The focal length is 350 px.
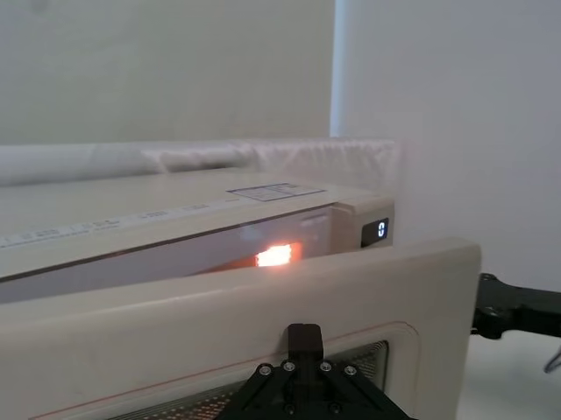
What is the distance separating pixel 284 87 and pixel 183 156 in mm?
403

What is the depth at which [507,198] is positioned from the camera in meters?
0.796

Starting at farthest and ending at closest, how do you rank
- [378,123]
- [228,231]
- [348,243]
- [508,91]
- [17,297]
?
1. [378,123]
2. [508,91]
3. [348,243]
4. [228,231]
5. [17,297]

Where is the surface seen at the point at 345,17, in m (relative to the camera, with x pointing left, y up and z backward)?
(-0.173, 0.538, -0.958)

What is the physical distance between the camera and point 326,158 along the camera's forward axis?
2.524ft

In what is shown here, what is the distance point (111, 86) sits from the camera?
541 millimetres

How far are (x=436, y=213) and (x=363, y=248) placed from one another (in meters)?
0.653

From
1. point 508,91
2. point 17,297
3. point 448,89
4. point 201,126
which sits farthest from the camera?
point 448,89

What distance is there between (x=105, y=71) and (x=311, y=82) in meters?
0.519

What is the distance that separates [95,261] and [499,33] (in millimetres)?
897

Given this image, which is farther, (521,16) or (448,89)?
(448,89)

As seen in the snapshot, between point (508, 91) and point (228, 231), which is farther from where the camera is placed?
point (508, 91)

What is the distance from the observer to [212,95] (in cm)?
68.3

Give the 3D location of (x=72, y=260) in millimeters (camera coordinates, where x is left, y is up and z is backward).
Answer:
(108, -26, -177)

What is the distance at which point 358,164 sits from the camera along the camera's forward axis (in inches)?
34.06

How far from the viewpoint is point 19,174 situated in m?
0.381

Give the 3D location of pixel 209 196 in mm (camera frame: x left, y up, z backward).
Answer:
(73, 14, -345)

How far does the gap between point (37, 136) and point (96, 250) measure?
40.1 cm

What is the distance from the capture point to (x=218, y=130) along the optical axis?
709 mm

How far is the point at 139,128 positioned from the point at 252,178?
0.829 feet

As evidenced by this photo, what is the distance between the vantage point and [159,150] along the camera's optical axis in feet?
1.627

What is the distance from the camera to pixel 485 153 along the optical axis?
2.655 feet

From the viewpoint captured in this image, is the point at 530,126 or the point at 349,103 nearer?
the point at 530,126
